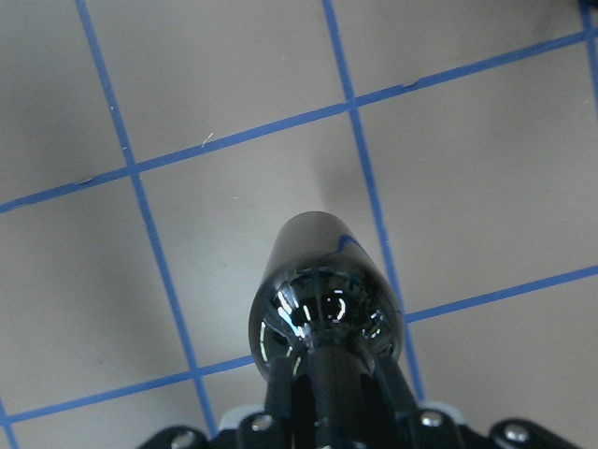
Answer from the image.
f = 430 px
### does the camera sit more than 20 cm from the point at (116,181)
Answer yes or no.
Yes

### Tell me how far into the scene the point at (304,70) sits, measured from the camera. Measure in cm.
44.1

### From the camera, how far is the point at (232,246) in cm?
46.8

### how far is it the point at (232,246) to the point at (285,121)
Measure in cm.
14.5

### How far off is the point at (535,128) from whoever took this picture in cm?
44.3

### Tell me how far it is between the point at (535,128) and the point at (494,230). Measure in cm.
11.2

